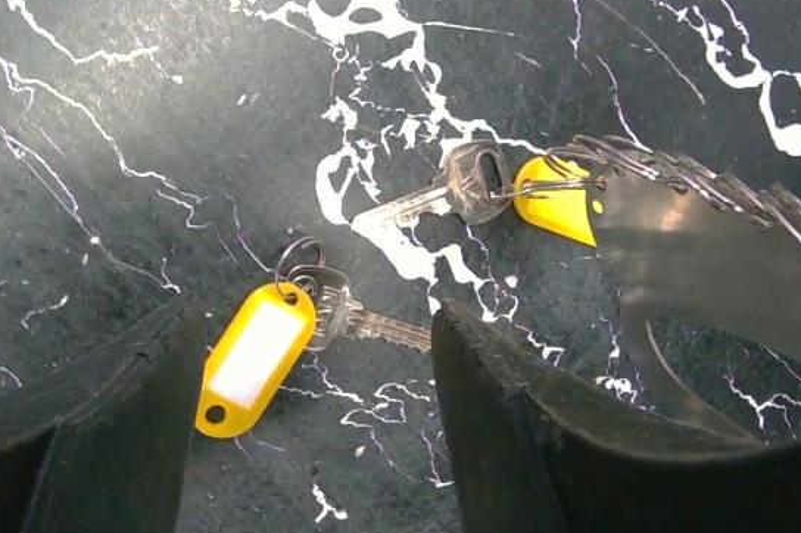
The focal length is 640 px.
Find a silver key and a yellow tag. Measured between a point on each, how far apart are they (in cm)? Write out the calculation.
Silver key: pixel (460, 195), depth ~ 19.4 cm
Yellow tag: pixel (256, 351), depth ~ 17.7 cm
Difference in the image plane ~ 7.5 cm
Depth difference = 19.4 - 17.7 = 1.7 cm
Distance = sqrt(difference in the image plane**2 + depth difference**2) = sqrt(7.5**2 + 1.7**2) = 7.7 cm
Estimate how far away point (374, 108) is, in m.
0.19
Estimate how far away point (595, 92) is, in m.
0.21
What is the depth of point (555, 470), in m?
0.07
